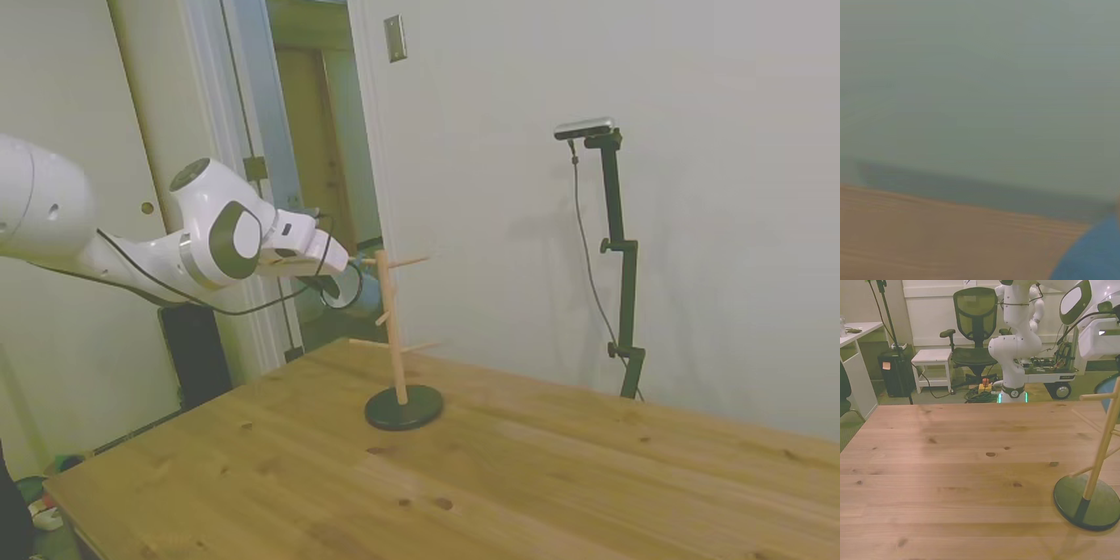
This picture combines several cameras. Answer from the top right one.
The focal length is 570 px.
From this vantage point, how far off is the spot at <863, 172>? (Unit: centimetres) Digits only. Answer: 94
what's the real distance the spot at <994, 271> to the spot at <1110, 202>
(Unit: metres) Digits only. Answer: 0.47
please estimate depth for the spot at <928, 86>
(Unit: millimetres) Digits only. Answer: 800
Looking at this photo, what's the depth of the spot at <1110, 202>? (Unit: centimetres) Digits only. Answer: 91
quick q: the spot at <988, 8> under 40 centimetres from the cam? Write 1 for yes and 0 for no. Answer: 0
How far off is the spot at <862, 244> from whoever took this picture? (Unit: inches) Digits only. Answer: 19
